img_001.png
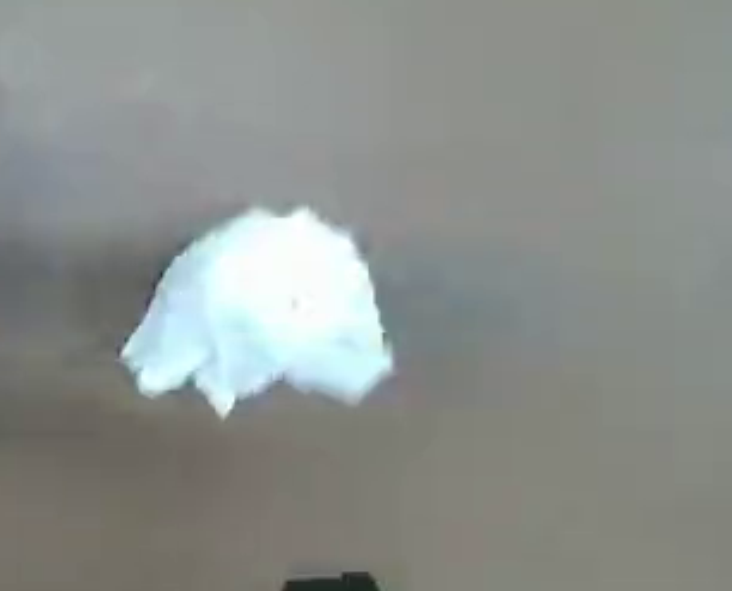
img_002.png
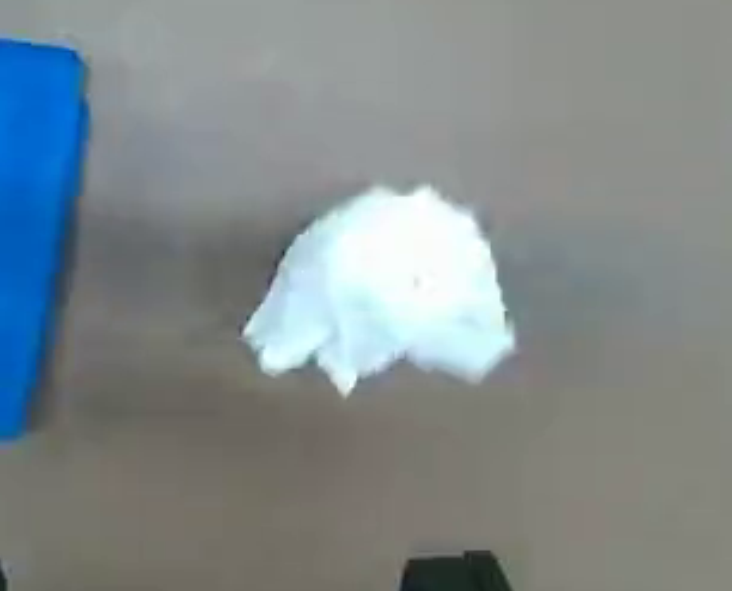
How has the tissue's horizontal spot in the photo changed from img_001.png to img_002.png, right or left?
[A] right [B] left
[A] right
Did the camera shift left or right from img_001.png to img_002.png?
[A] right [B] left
[B] left
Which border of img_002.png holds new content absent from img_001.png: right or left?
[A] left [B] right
[A] left
